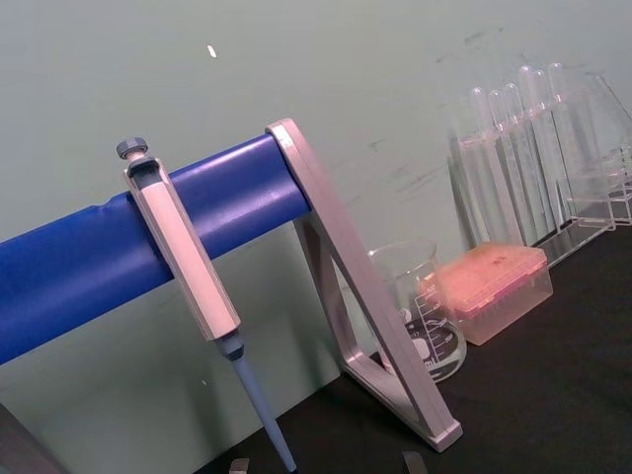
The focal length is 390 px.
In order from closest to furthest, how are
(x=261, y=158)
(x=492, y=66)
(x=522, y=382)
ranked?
(x=261, y=158), (x=522, y=382), (x=492, y=66)

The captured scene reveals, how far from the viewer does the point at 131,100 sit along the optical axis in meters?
0.40

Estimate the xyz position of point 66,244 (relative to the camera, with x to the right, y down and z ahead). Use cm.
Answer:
(-15.3, 0.8, 23.6)

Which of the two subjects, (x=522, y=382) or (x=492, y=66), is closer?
(x=522, y=382)

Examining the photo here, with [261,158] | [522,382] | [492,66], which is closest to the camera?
[261,158]

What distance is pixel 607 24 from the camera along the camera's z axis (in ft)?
2.17

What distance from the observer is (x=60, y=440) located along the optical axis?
1.285 feet

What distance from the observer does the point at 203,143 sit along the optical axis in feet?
1.41

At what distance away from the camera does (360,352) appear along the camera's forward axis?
1.568 ft

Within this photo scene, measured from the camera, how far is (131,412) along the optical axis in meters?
0.42

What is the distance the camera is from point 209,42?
42.8 cm

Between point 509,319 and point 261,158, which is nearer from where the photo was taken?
point 261,158

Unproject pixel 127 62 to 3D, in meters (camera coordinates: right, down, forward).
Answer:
(-0.196, -0.174, 0.399)

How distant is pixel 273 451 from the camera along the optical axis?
16.74 inches

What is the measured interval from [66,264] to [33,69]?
0.25m

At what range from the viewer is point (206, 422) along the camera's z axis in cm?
44.6

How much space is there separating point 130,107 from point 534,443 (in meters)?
0.49

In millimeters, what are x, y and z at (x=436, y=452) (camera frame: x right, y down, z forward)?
(106, 197, 343)

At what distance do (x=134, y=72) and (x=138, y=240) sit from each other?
0.24 m

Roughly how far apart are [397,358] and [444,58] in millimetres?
426

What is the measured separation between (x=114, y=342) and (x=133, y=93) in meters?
0.26

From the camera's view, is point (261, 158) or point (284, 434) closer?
point (261, 158)

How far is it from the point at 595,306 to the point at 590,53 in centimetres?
45.9
